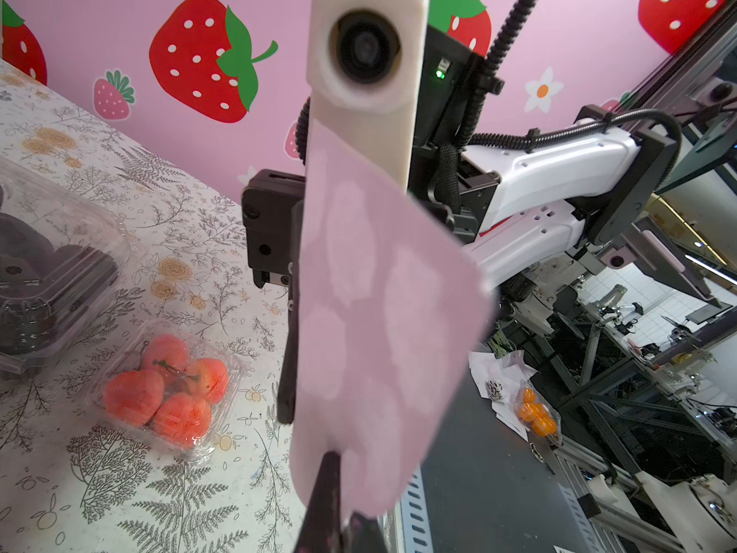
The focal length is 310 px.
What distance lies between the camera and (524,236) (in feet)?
1.202

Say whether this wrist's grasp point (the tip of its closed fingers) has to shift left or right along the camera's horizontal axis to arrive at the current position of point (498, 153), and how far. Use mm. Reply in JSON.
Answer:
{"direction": "right", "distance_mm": 115}

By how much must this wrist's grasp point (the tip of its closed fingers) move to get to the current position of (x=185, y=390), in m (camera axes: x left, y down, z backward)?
(0.143, 0.034, -0.147)

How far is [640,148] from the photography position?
1.077 ft

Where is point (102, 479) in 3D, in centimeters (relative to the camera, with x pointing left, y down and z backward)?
(18.9, 13.5, -19.9)

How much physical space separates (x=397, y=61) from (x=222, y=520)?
296 millimetres

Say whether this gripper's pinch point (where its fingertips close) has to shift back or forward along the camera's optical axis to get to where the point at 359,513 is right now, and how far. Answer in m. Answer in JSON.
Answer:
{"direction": "back", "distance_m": 0.027}

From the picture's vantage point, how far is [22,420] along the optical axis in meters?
0.194

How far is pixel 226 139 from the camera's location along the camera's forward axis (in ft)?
1.861

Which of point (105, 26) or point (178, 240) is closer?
point (178, 240)

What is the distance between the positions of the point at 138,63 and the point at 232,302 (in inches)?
17.68

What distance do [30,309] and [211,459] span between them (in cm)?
16.6

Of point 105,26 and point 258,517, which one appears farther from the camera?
point 105,26

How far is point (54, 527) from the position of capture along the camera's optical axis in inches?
6.74

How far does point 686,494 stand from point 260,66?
1.124m

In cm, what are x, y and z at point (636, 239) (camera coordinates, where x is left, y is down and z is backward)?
(-47.9, -6.0, -60.0)

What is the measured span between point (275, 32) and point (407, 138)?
0.547 metres

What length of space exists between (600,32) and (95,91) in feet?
2.752

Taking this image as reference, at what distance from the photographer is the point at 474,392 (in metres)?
0.593

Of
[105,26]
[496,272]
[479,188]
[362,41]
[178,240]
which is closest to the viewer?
[362,41]

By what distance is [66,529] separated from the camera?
17.4cm

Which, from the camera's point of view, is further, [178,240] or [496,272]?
[178,240]

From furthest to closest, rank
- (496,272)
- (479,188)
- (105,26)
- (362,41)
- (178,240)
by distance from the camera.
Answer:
(105,26) → (178,240) → (496,272) → (479,188) → (362,41)

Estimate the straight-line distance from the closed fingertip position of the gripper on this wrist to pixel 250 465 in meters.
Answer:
0.225

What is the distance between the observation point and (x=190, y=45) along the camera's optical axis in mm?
502

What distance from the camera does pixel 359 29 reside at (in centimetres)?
7.8

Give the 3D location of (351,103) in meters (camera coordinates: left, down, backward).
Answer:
(0.005, -0.042, -0.082)
